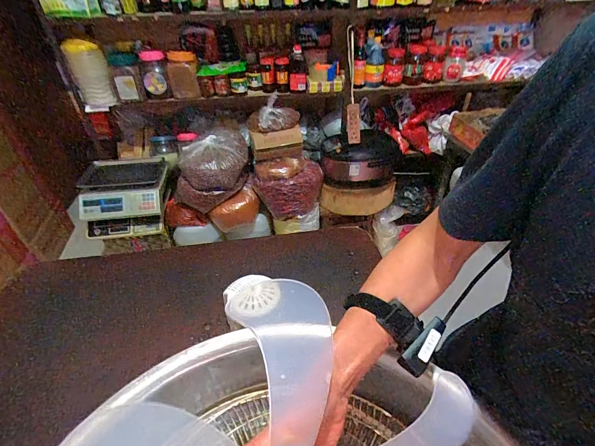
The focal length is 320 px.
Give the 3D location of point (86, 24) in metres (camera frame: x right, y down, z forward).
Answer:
(-0.813, -0.765, 1.251)

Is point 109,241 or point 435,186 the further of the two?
point 435,186

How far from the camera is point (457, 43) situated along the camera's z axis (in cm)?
151.9

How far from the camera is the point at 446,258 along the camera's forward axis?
1.294ft

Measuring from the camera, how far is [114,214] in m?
1.306

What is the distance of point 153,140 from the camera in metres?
1.566

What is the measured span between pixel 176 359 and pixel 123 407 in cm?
8.2

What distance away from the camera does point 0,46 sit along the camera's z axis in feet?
4.094

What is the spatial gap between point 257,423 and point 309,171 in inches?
40.38

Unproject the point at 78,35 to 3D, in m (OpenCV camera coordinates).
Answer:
(-0.860, -0.739, 1.275)

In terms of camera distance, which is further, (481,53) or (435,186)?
(435,186)

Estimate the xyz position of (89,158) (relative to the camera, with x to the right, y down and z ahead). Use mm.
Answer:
(-1056, -326, 1646)

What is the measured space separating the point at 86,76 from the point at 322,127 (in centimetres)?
101.3

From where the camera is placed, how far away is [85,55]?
49.83 inches

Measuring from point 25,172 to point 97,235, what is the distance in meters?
0.576

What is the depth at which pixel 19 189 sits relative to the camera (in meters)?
1.566

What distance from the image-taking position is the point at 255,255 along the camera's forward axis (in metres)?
0.867

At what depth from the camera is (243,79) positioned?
134.7cm

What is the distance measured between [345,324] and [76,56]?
147.7 cm

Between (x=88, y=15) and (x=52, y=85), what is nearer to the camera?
(x=88, y=15)

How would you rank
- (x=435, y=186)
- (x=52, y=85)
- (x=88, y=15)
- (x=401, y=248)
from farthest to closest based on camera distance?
(x=435, y=186)
(x=52, y=85)
(x=88, y=15)
(x=401, y=248)

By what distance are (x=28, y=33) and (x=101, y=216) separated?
29.00 inches

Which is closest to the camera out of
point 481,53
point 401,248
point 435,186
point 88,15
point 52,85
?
point 401,248
